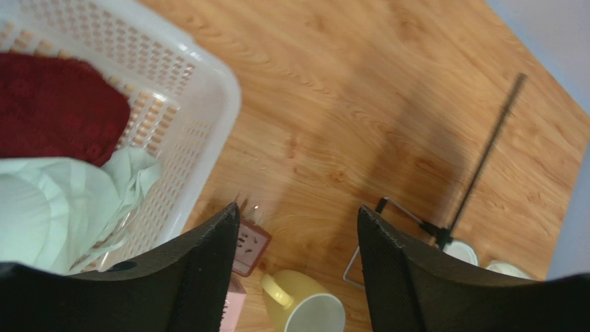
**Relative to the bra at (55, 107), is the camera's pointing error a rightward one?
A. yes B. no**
A

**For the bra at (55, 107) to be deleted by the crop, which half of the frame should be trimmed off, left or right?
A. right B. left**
B

